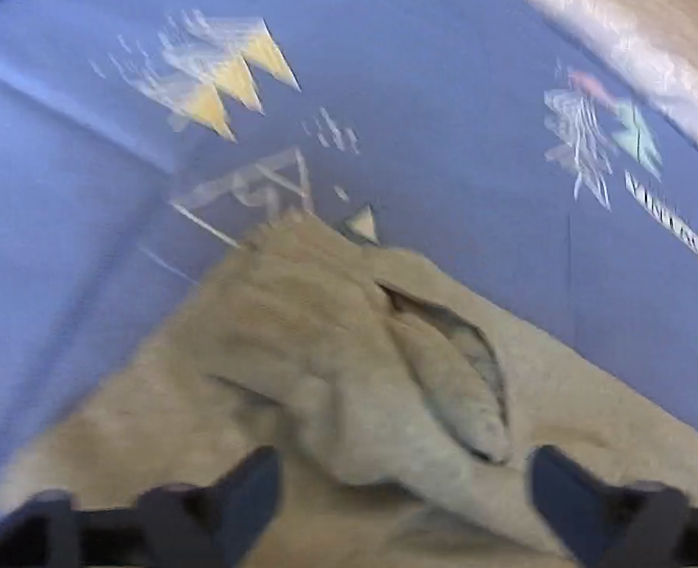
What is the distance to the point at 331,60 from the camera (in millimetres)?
403

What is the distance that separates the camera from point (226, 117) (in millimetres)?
321

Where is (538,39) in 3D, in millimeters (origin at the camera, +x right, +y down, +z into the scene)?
(227, -307, 651)

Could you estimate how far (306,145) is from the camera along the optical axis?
0.340 metres

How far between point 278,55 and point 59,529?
0.355m

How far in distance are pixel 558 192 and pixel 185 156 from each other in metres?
0.307

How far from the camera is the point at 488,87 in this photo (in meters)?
0.500

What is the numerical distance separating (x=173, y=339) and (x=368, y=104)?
9.26 inches

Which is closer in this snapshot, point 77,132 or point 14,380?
point 14,380

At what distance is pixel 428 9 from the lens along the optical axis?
53.6 cm

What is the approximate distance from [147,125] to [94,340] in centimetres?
12.9

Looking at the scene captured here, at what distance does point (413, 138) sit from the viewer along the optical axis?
0.398 m

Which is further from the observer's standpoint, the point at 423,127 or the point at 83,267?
the point at 423,127

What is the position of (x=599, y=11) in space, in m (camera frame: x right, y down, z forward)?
(0.335, -0.386, 0.693)

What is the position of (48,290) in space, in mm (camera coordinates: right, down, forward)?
(-124, 1, 217)

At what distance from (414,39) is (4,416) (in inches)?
17.23

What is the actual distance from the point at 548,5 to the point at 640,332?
513 millimetres

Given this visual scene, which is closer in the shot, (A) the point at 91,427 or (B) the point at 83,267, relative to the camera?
(A) the point at 91,427

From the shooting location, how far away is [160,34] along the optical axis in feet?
1.099

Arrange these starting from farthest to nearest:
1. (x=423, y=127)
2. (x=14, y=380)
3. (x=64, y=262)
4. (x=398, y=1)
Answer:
1. (x=398, y=1)
2. (x=423, y=127)
3. (x=64, y=262)
4. (x=14, y=380)

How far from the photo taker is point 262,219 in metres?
0.294

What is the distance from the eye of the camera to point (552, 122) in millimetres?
529

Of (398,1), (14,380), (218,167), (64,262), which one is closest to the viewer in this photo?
(14,380)
